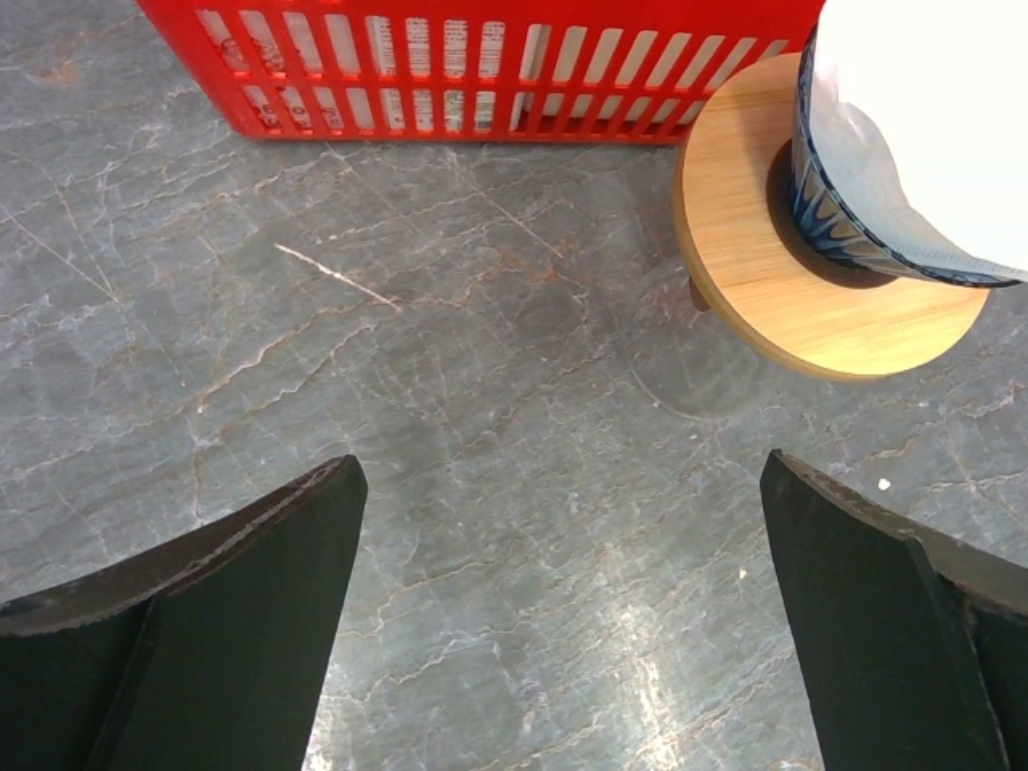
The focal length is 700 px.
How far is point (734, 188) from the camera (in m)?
0.231
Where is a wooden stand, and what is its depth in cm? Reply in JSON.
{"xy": [847, 333], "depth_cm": 22.8}
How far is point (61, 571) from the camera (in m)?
0.293
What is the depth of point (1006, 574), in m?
0.084
